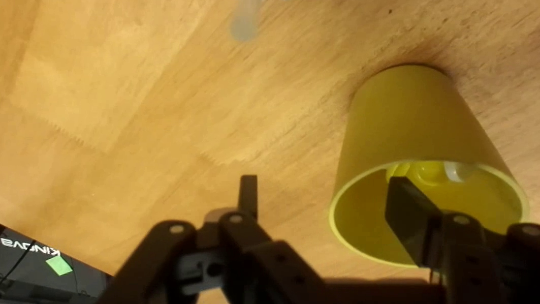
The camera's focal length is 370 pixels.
Find the distance between the surface at (161, 179) and the surface at (339, 93). (Unit: cm) Leave out the unit.
=> 16.7
What's the distance from my viewpoint to the surface at (337, 149) in cm? Leave out the unit.
=> 25.5
How far is the surface at (494, 297) from where the picture was taken in cm? Leave out the unit.
=> 8.3
How far off is the surface at (302, 214) from whoever took this picture in cm? Leave out the unit.
=> 31.1
Out of the surface at (450, 56) and the surface at (161, 179), which is closer in?
=> surface at (450, 56)
Between the surface at (450, 56) and the surface at (337, 149), what's the distance in cm? Leave out the unit.
=> 8.8
i need the depth for the surface at (339, 93)
(Unit: cm) Leave out the unit.
=> 22.3
